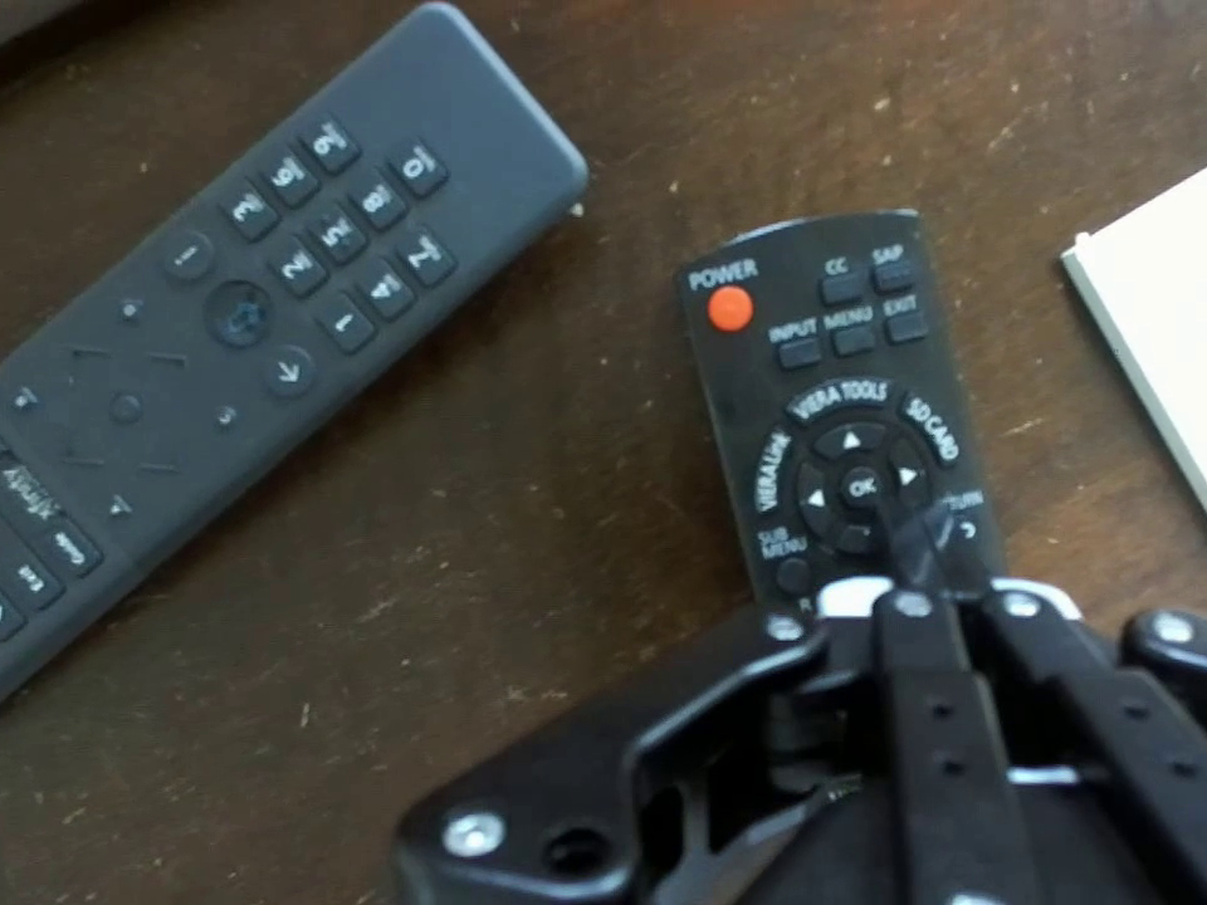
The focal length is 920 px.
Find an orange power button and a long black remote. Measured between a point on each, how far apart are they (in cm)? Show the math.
Orange power button: at (729, 306), depth ≈ 17.1 cm
Long black remote: at (205, 356), depth ≈ 16.6 cm
Gap across the image ≈ 9.5 cm
Depth gap = 17.1 - 16.6 = 0.5 cm
Distance = sqrt(gap across the image^2 + depth gap^2) = sqrt(9.5^2 + 0.5^2) = 9.5 cm
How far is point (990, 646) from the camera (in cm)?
12.4
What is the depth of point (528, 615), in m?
0.191
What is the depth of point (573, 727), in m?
0.100
